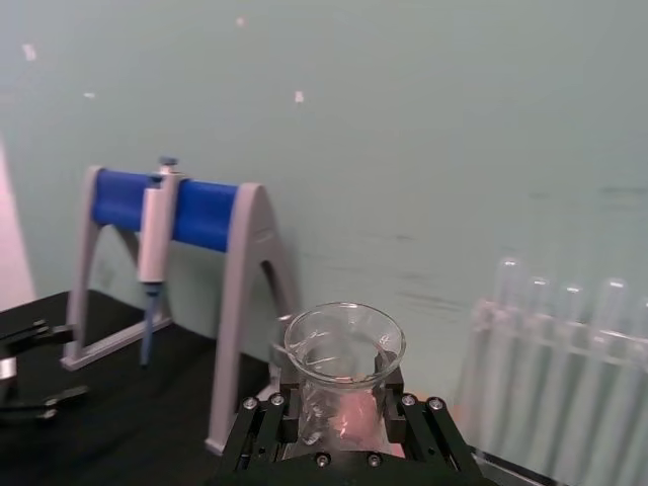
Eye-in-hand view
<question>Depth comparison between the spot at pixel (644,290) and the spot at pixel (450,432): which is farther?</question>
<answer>spot at pixel (644,290)</answer>
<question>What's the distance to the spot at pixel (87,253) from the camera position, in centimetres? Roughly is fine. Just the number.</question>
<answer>54</answer>
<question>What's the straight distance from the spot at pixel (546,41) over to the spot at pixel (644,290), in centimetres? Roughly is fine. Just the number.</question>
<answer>21</answer>
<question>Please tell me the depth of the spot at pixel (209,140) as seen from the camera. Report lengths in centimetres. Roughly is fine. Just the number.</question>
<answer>53</answer>
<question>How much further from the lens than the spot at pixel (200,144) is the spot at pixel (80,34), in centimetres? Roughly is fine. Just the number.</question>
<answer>8</answer>
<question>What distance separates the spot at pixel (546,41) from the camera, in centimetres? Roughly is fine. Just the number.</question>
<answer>31</answer>
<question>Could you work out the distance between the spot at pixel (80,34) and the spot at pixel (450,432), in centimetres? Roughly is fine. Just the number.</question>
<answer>76</answer>
